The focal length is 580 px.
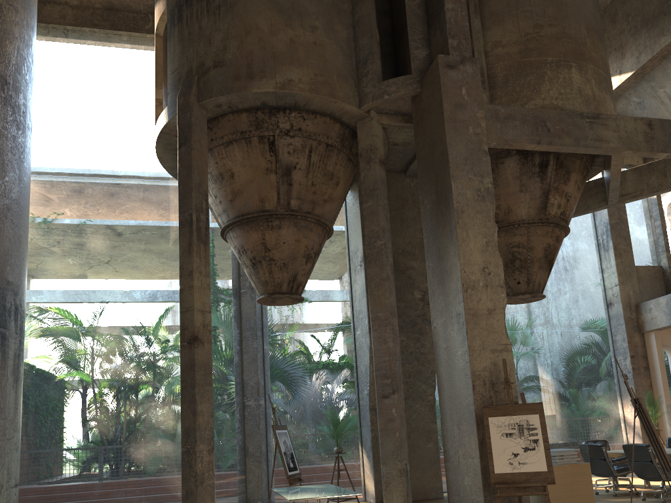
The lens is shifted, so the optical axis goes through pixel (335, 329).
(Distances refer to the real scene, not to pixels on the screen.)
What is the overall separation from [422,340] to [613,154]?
4.58 metres

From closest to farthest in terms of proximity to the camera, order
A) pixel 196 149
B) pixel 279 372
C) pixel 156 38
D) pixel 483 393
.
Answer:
pixel 483 393 < pixel 196 149 < pixel 156 38 < pixel 279 372

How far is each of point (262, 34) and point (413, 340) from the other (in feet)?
19.1

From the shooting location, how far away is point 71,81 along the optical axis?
25.5 m

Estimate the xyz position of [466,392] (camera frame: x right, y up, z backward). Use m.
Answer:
(1.69, -0.82, -7.42)

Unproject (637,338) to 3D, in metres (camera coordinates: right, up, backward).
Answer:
(7.40, -0.22, -14.13)

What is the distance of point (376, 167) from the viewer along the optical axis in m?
9.14

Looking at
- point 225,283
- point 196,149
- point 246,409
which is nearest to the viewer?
point 196,149

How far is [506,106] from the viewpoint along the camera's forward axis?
927cm

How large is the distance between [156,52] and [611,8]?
1139 centimetres

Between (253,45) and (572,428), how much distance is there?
48022 millimetres

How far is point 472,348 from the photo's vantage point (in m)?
7.36

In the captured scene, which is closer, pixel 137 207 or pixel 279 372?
pixel 279 372

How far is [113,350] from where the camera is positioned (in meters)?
39.3

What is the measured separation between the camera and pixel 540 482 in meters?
6.46

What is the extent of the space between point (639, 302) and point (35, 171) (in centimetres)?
4390

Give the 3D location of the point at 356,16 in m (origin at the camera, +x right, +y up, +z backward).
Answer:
(0.34, 5.10, -9.36)

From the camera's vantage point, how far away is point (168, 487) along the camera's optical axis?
37.0 m

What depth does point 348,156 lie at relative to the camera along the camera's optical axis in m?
9.84

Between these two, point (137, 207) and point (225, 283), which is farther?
point (225, 283)

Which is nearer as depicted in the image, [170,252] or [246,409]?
[246,409]

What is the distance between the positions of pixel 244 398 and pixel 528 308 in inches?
1872

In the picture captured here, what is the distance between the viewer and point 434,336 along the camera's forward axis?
8.40m
